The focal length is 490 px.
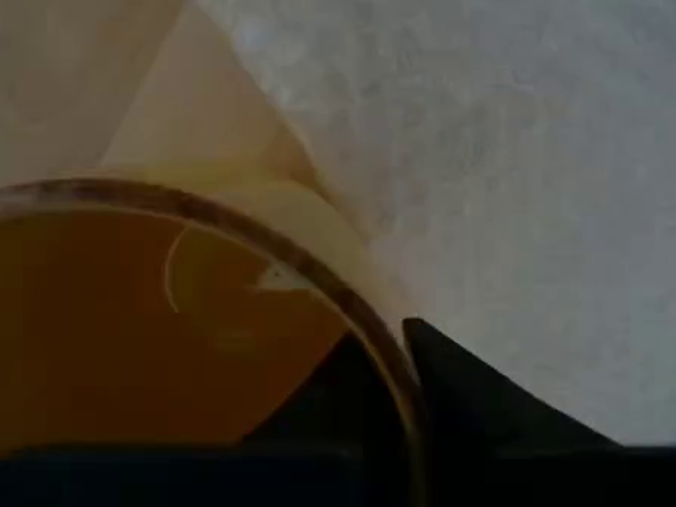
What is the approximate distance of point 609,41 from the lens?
0.435 feet

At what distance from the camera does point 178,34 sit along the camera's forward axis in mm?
137

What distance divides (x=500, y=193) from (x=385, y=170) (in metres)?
0.036

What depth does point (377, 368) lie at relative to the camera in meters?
0.078

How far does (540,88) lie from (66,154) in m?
0.143

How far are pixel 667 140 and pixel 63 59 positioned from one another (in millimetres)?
178

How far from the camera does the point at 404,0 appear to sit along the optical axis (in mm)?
130

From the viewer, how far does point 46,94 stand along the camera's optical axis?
0.144 m

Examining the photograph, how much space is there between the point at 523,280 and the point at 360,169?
65 mm

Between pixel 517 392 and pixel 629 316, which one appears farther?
pixel 629 316

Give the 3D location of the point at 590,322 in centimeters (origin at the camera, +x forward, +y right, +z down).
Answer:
(16.8, 8.7, 2.4)

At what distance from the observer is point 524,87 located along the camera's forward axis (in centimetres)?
13.8

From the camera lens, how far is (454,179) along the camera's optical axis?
15.0cm

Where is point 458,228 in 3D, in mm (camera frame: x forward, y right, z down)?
(156, 38, -8)

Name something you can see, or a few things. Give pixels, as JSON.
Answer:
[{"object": "yellowish tape roll", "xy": [113, 351]}]

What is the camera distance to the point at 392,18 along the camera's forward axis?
132 mm

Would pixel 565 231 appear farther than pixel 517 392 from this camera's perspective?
Yes
